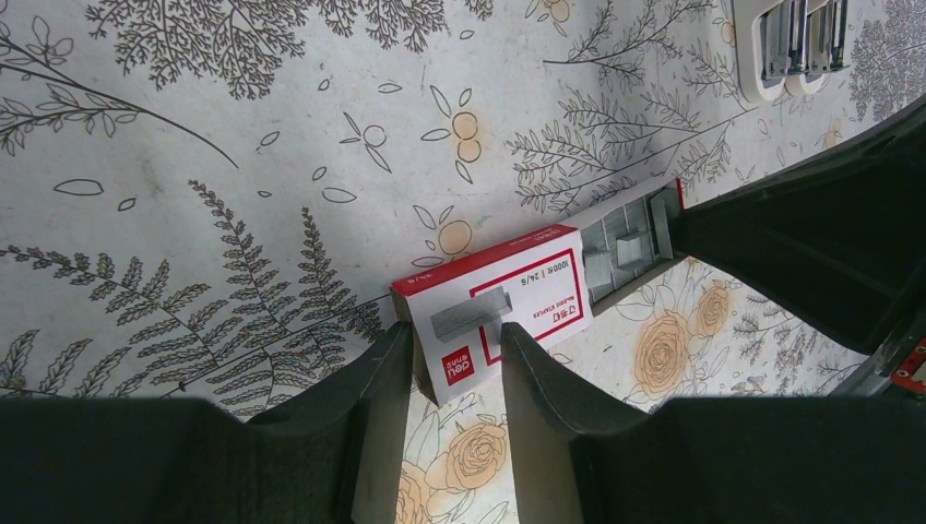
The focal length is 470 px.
How far is it from the fingertips to the red-and-white box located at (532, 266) in cm? Number only.
3.1
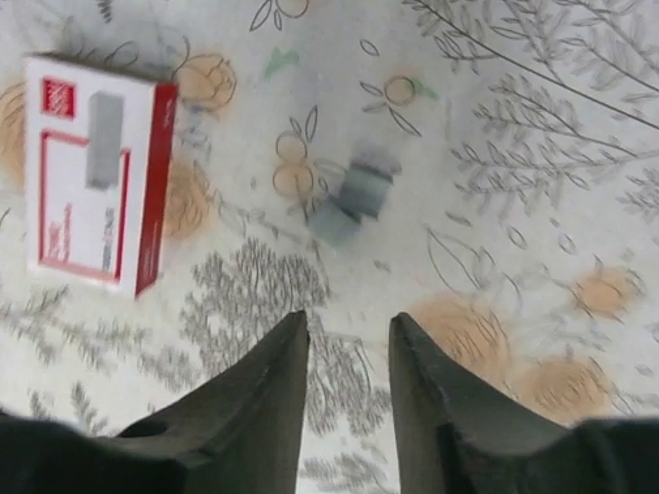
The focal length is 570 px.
How far is it from the fingertips to the red-and-white box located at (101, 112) in cm? Number only.
9.1
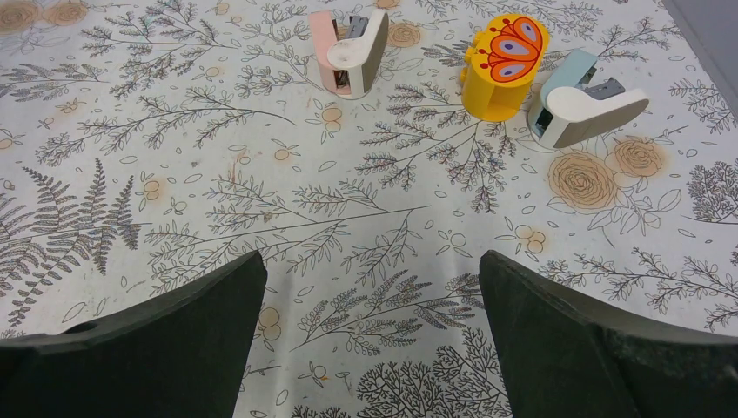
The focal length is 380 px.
How far is it from the fingertips to the stapler located at (577, 111) in cm? Number only.
14.9
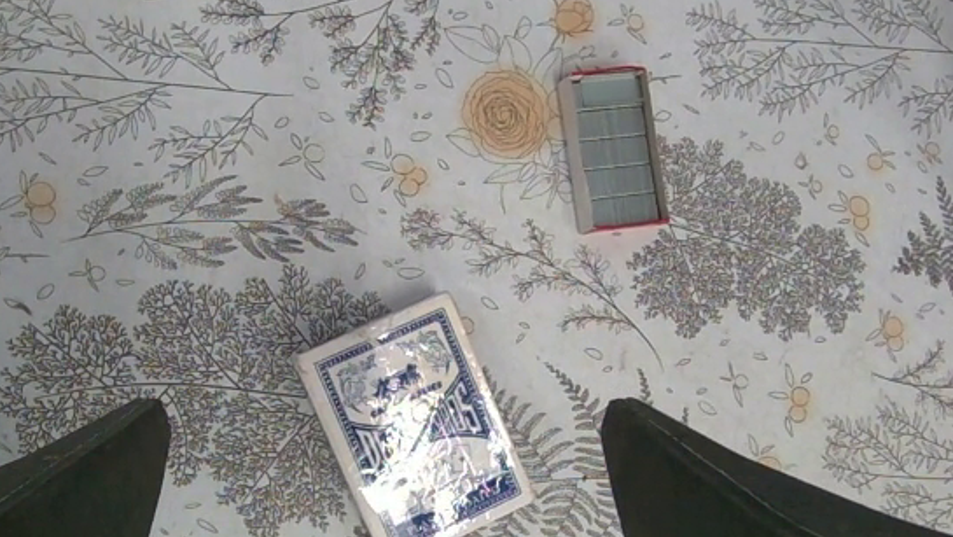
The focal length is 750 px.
How far is it from the fingertips to the blue patterned box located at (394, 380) in cm? Number only.
14.1
